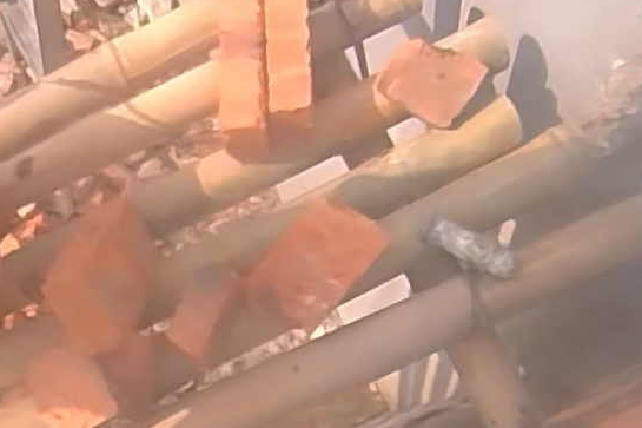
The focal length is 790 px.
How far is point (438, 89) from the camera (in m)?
0.76
